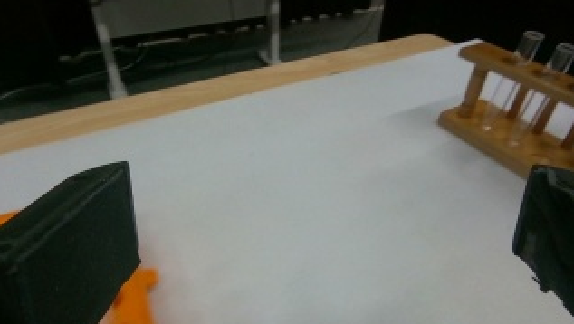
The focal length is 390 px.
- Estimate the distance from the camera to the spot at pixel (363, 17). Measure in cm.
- I'd estimate 259 centimeters.
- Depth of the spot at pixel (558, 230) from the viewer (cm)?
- It's roughly 7 centimeters from the lens.
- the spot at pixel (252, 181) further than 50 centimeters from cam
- No.
